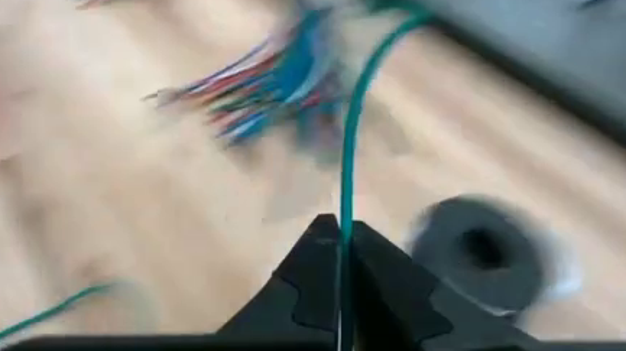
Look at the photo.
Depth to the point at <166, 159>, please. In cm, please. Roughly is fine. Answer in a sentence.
Measured from the camera, the point at <166, 159> is 30 centimeters away.

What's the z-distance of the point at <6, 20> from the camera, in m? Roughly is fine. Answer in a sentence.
The point at <6, 20> sits 0.38 meters from the camera.

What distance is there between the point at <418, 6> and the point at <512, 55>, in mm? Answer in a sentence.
Taking depth into account, the point at <418, 6> and the point at <512, 55> are 102 millimeters apart.

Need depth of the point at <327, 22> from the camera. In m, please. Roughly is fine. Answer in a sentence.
From the lens, the point at <327, 22> is about 0.41 meters away.

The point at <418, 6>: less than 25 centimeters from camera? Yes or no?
No.

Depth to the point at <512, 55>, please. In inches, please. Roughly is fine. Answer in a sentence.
The point at <512, 55> lies at roughly 15 inches from the camera.

